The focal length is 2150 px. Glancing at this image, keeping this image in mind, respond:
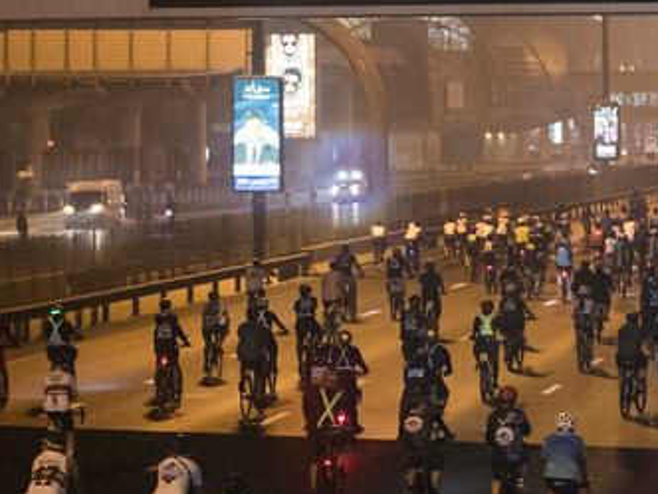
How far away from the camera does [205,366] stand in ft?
120

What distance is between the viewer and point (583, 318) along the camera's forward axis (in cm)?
3731

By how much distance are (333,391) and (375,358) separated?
1656 centimetres

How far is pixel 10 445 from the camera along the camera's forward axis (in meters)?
29.1

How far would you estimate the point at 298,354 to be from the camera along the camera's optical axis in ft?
117

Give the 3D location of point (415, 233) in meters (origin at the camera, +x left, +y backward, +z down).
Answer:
(-2.20, -54.80, -0.35)

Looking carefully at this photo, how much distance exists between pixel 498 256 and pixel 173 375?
21.7 m

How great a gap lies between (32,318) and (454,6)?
2055cm

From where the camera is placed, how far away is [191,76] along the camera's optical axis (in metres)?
78.2

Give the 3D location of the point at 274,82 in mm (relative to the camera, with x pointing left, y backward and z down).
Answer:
(1372, -54632, -4164)

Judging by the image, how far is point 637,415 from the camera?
102 ft

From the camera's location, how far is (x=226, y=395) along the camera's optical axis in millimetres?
34338

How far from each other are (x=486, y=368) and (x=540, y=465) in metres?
6.12

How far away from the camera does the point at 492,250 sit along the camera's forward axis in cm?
5311

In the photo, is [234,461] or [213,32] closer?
[234,461]

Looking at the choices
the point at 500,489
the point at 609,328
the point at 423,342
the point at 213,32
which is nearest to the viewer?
the point at 500,489

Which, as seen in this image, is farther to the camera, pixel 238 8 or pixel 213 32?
pixel 213 32

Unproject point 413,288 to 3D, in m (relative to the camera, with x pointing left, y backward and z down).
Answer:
(-2.30, -58.55, 1.14)

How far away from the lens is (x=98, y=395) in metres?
34.6

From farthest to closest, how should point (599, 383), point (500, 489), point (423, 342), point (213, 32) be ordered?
1. point (213, 32)
2. point (599, 383)
3. point (423, 342)
4. point (500, 489)

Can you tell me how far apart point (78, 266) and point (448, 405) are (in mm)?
21821

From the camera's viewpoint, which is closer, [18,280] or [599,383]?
[599,383]

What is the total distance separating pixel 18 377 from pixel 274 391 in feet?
21.9
